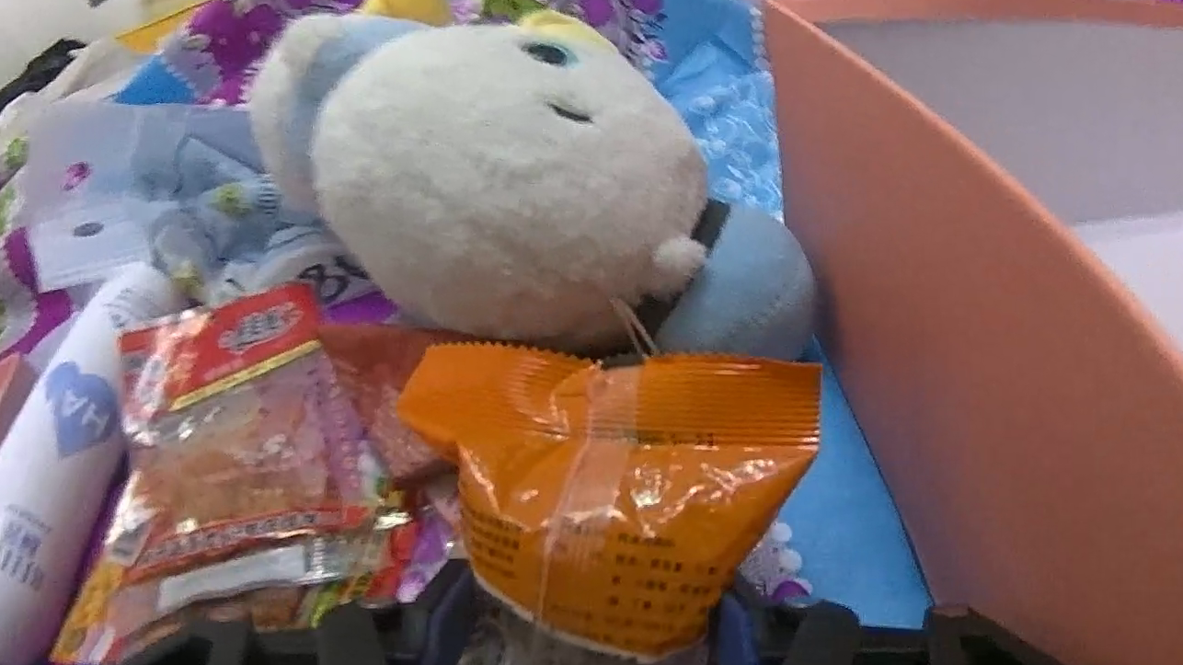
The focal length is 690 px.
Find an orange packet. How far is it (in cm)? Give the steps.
Location: (615, 494)
Endpoints: (597, 648), (611, 367)
Size in the image = sqrt((611 - 597)^2 + (648 - 367)^2) = 281 px
Physical size: about 5.4 cm
Depth = focal length * physical size / size in the image = 690 * 5.4 / 281 = 13.3 cm
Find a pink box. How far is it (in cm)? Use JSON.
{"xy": [1116, 494], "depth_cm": 7.7}
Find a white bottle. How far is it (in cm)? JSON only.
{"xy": [7, 581], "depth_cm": 18.7}
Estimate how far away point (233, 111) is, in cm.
34.7
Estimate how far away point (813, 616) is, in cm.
9.1
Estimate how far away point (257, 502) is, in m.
0.22
